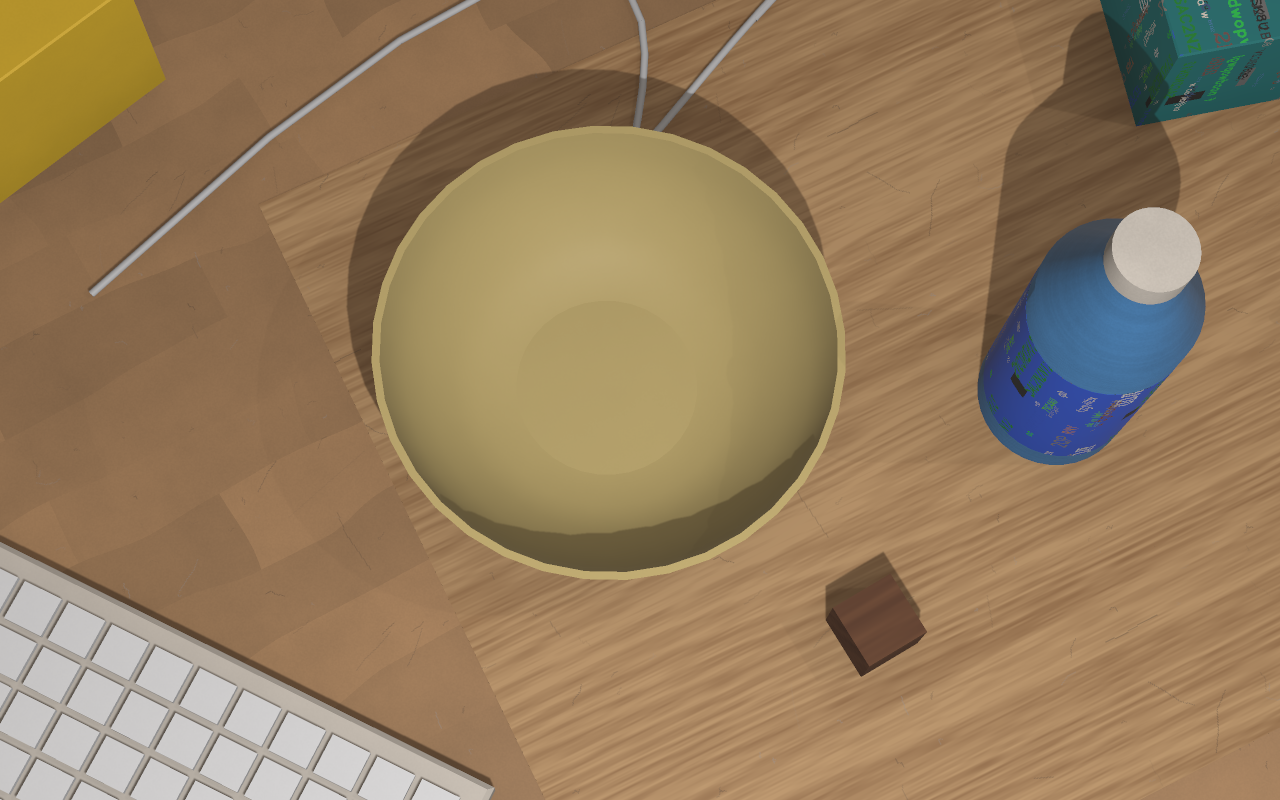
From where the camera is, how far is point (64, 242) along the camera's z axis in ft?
3.17

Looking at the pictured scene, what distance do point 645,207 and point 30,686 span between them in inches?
11.90

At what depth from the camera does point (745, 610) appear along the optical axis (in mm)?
933

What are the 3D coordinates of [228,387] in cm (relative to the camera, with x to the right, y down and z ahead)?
(-16.5, -0.5, 95.1)

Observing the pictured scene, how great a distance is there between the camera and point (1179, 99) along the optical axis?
3.186 ft

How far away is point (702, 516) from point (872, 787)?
123 mm

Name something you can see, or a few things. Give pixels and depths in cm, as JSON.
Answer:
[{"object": "bowl", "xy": [608, 352], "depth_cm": 95.5}]

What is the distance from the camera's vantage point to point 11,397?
3.108ft

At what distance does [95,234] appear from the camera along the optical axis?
0.97 m

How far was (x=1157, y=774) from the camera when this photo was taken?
0.92m

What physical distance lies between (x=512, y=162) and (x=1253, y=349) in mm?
311

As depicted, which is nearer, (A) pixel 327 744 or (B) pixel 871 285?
(A) pixel 327 744

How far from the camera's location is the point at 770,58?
3.268 feet

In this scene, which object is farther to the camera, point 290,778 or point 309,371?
point 309,371

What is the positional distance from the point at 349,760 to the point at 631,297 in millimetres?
217

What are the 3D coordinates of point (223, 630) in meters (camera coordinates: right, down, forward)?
(-0.162, 0.090, 0.925)

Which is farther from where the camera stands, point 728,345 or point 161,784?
point 728,345

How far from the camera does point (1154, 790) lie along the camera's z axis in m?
0.92
